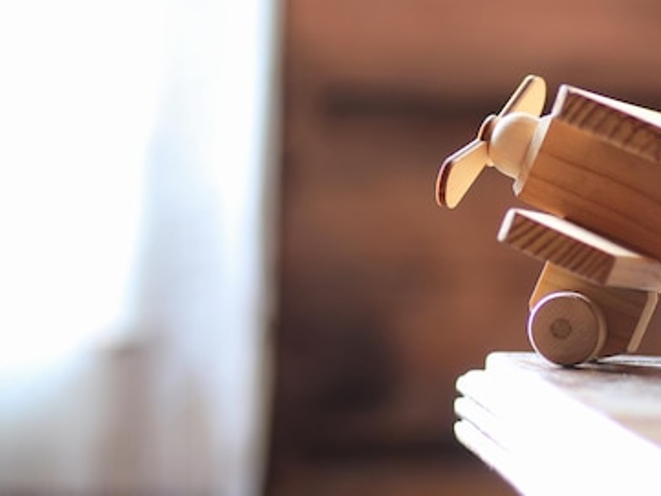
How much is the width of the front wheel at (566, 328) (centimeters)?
2.5cm
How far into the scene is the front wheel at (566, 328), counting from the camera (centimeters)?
69.7cm
